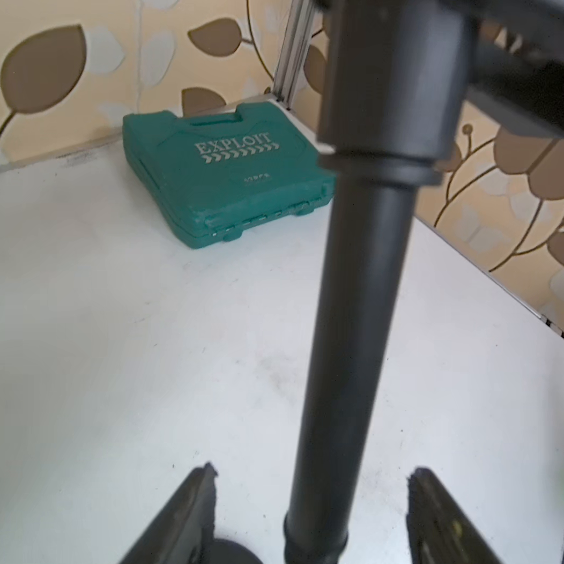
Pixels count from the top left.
1. I need to know whether the green tool case seen at (230,173) is less than 30 cm from the hand's fingertips. Reply YES or NO.
NO.
